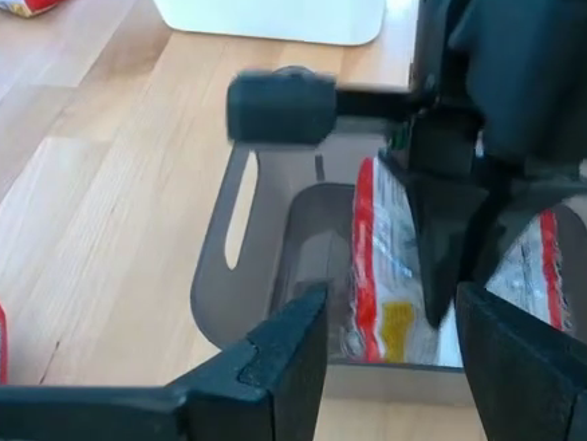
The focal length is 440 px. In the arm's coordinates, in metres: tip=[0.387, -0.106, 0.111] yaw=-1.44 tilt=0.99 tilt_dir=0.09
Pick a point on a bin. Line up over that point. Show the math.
Bin: at (240, 244)
Going straight down, the gripper lands at: (361, 411)
Error right in the picture ≈ -0.067 m
Error up in the picture ≈ 0.088 m
Picture right, in the arm's axes = (cos(yaw), sin(yaw)) = (cos(-1.44), sin(-1.44)) = (0.130, -0.991)
Picture up, in the arm's axes = (-sin(yaw), cos(yaw)) = (0.991, 0.130)
Move = error right · picture right + error up · picture up = -0.067 · (0.130, -0.991) + 0.088 · (0.991, 0.130) = (0.078, 0.078) m
Goal = tip + move = (0.387, -0.106) + (0.078, 0.078) = (0.465, -0.028) m
Length of the move = √(0.078² + 0.078²) = 0.110 m
Lined up before the move (within 0.02 m)? 0.110 ≥ 0.02, so no
